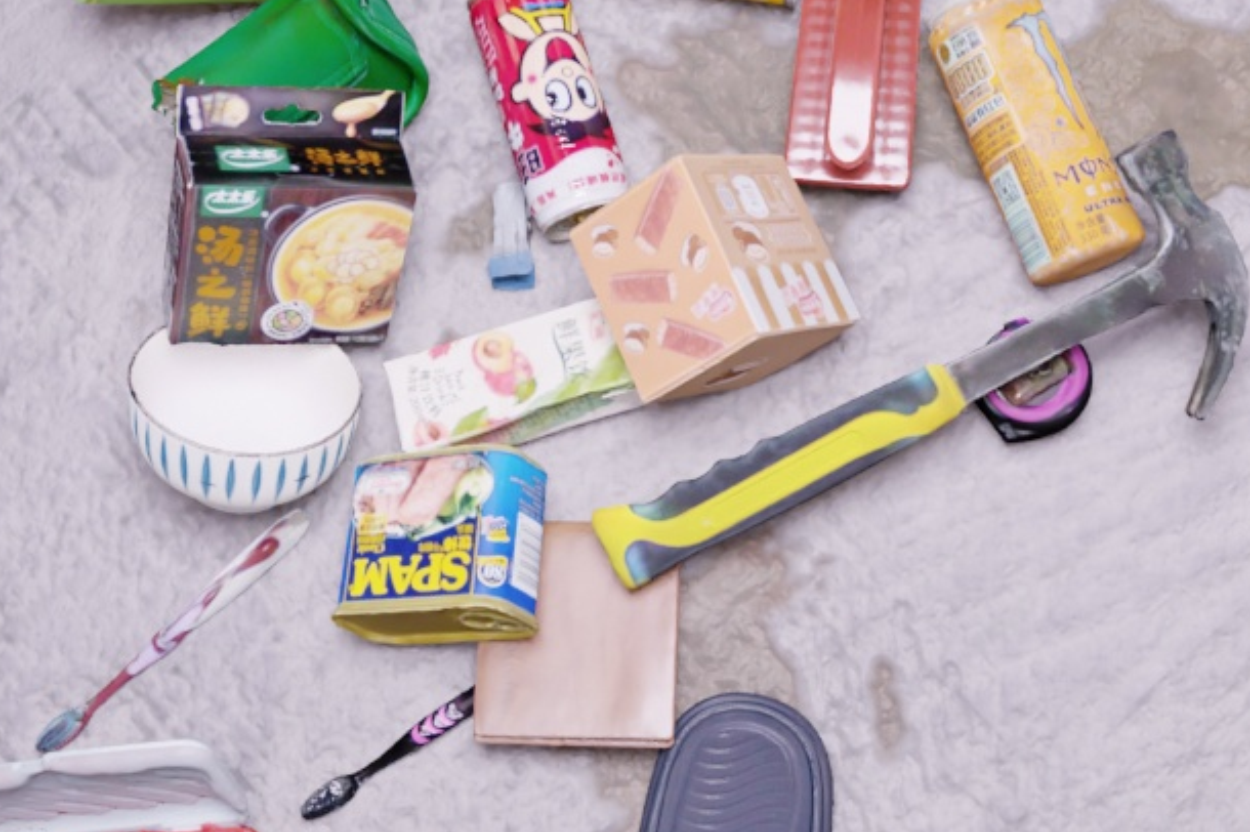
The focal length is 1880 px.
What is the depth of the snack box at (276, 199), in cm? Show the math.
Endpoints: (291, 86), (291, 344)
Real size ≈ 12.7 cm
Size in the image = 344 − 86 = 258 px
Depth = focal length × real size ÷ size in the image = 1880 × 12.7 ÷ 258 = 92.5 cm
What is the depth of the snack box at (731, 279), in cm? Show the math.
Endpoints: (671, 158), (777, 371)
Real size ≈ 11.5 cm
Size in the image = √((777 − 671)² + (371 − 158)²) = 238 px
Depth = focal length × real size ÷ size in the image = 1880 × 11.5 ÷ 238 = 90.8 cm
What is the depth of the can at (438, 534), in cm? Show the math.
Endpoints: (343, 548), (542, 547)
Real size ≈ 9.8 cm
Size in the image = √((542 − 343)² + (548 − 547)²) = 199 px
Depth = focal length × real size ÷ size in the image = 1880 × 9.8 ÷ 199 = 92.6 cm
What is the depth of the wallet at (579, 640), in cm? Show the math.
Endpoints: (576, 521), (576, 747)
Real size ≈ 11.2 cm
Size in the image = 747 − 521 = 226 px
Depth = focal length × real size ÷ size in the image = 1880 × 11.2 ÷ 226 = 93.2 cm
